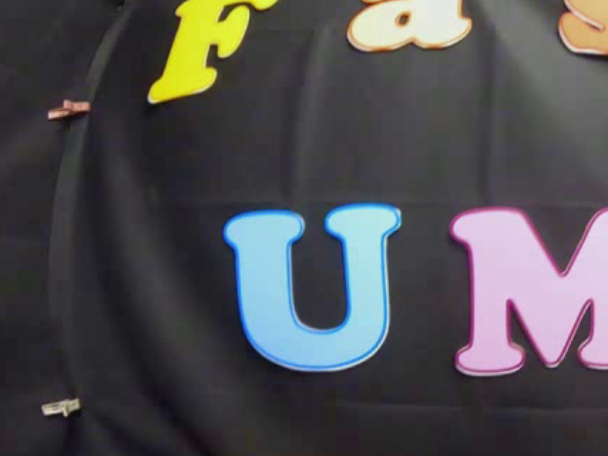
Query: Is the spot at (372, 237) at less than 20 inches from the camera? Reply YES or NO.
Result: NO
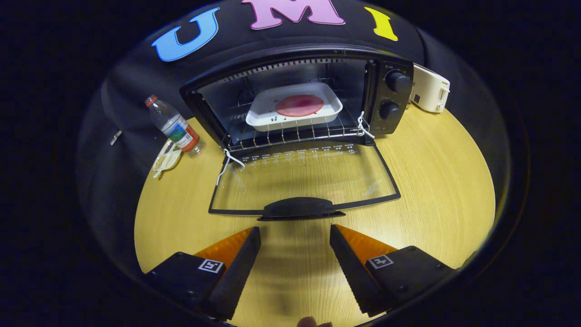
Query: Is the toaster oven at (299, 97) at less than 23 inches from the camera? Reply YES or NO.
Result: YES
